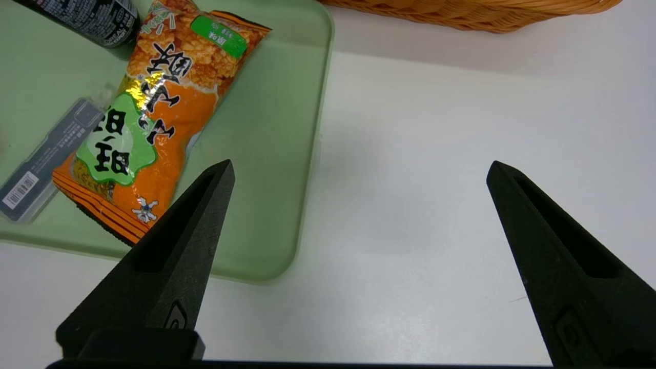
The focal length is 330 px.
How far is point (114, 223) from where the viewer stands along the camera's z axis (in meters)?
0.274

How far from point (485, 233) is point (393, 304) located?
0.336ft

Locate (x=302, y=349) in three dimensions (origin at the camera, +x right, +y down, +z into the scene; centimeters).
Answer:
(-2.5, 14.0, 28.5)

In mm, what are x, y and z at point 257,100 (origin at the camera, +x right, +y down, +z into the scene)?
(-70, -82, 315)

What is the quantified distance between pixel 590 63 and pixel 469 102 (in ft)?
0.404

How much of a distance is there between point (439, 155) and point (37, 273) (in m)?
0.382

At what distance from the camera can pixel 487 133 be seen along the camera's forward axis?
1.006 feet

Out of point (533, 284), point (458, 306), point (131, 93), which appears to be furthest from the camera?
point (458, 306)

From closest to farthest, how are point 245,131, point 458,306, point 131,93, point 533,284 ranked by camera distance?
point 533,284
point 131,93
point 458,306
point 245,131

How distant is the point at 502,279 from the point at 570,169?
119 millimetres

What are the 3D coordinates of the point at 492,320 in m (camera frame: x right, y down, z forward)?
(0.139, 0.115, 0.284)

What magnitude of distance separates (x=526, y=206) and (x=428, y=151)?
8.61 inches

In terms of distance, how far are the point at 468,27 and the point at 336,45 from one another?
127 mm

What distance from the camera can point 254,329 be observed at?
0.288 metres

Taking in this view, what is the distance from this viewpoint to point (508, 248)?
0.958 ft

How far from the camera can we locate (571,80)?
312 millimetres

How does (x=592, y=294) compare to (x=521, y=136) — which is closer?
(x=592, y=294)

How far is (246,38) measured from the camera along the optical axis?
27.6 centimetres

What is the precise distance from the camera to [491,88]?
313 mm

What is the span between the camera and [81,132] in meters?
0.298

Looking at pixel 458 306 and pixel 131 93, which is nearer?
pixel 131 93

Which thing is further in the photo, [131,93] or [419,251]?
[419,251]

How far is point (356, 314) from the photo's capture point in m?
0.288
